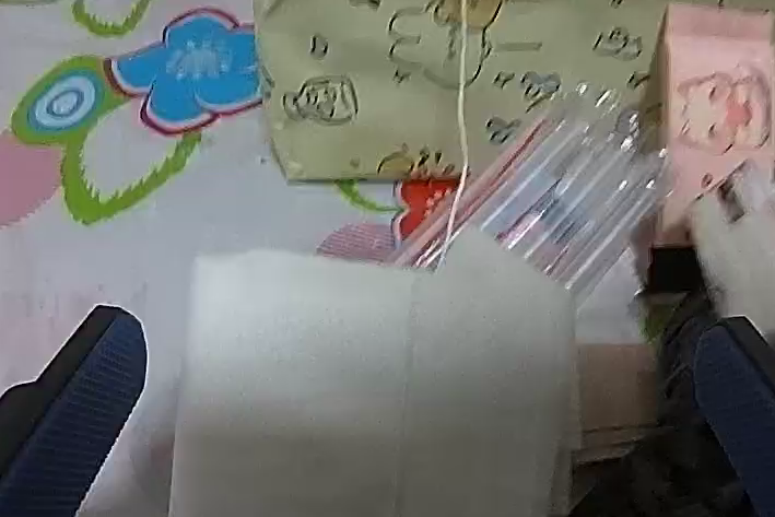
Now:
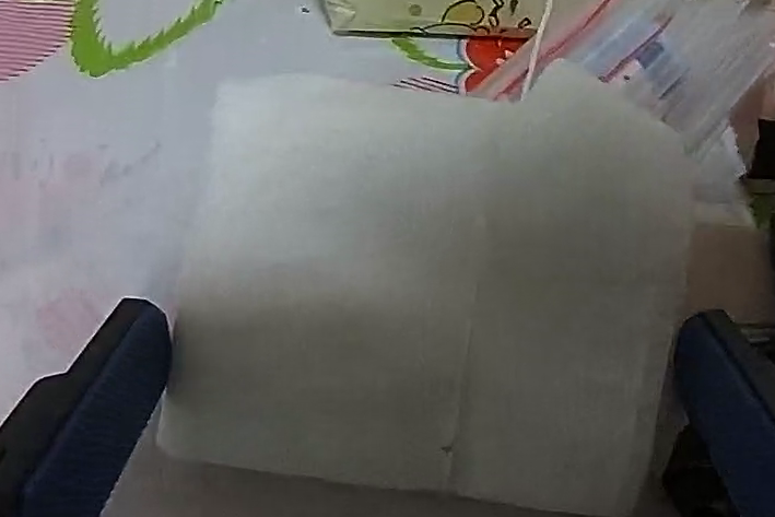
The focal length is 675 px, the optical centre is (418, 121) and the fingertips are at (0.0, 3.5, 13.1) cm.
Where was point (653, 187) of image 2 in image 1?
[538, 336]
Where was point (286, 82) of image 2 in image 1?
[251, 258]
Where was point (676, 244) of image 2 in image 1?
[558, 379]
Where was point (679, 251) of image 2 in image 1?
[562, 383]
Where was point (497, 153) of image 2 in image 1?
[414, 316]
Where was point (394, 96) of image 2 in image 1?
[335, 268]
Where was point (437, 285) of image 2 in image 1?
[373, 416]
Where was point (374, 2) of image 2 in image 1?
[319, 158]
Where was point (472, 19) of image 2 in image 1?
[404, 168]
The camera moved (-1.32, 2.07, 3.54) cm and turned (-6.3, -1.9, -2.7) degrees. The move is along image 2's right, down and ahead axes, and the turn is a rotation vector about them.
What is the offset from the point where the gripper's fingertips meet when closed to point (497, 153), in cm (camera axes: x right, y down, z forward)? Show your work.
In image 1: (414, 316)
Lens distortion: too large to triangulate
Depth ≈ 11.1 cm
Right of the camera = (x - centre x) * depth / focal length = (497 - 418) * 11.1 / 675 = 1.3 cm
Down from the camera = (y - centre y) * depth / focal length = (153 - 121) * 11.1 / 675 = 0.5 cm
Offset = (right, down, depth) - fingertips = (1.3, 0.5, 11.1) - (0.0, 3.5, 13.1) = (1.3, -3.0, -2.0) cm
If I closed now, would that point be between the fingertips? no
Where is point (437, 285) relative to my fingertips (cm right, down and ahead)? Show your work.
In image 1: (373, 416)
Lens distortion: too large to triangulate
Depth ≈ 10.6 cm
Right of the camera = (x - centre x) * depth / focal length = (437 - 418) * 10.6 / 675 = 0.3 cm
Down from the camera = (y - centre y) * depth / focal length = (285 - 121) * 10.6 / 675 = 2.6 cm
Offset = (right, down, depth) - fingertips = (0.3, 2.6, 10.6) - (0.0, 3.5, 13.1) = (0.3, -0.9, -2.5) cm
If I closed now, would that point be between the fingertips? maybe
